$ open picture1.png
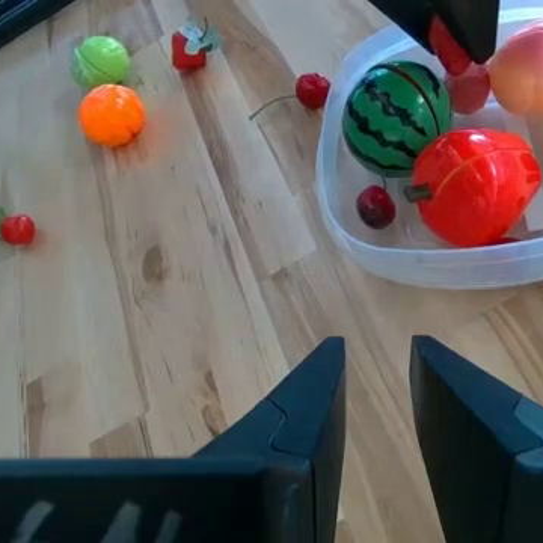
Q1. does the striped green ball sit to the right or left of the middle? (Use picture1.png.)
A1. Right

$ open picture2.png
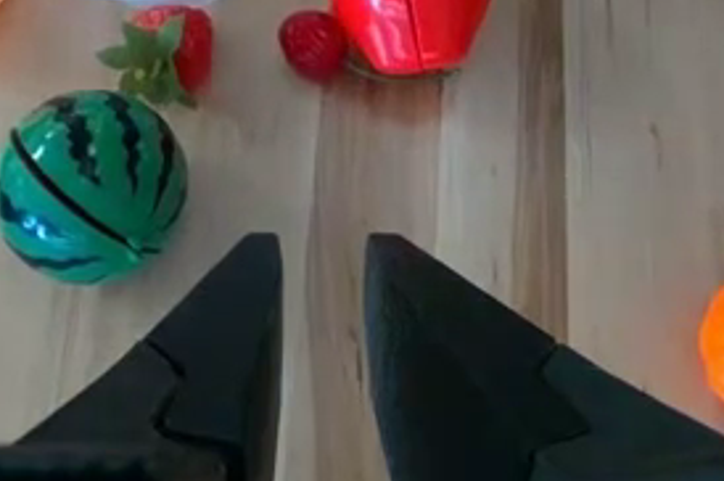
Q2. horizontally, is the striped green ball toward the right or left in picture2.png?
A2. Left

